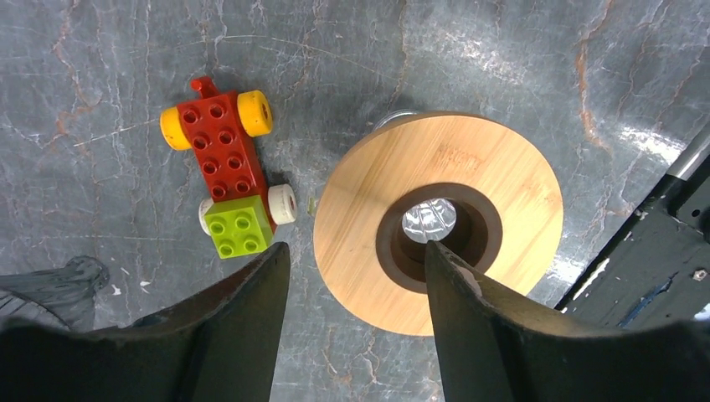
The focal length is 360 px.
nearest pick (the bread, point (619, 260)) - can't see any bread
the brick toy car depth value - 22.6 cm
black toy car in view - no
